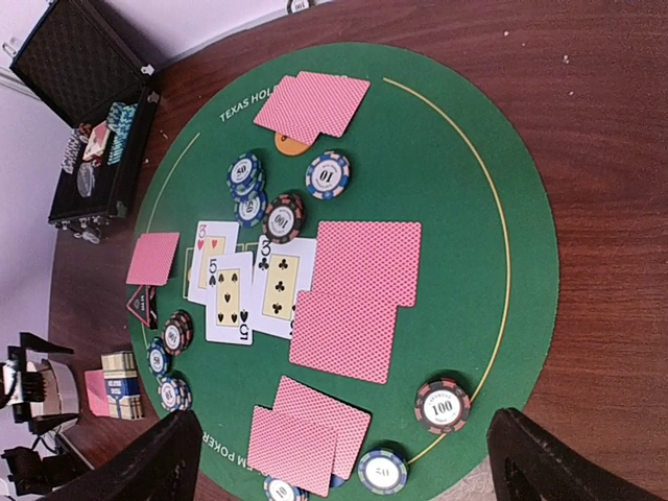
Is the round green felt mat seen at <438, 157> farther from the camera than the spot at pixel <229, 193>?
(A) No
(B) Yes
A
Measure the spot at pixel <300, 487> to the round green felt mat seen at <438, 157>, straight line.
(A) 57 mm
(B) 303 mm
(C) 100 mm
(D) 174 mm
B
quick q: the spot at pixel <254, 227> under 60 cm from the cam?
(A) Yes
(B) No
A
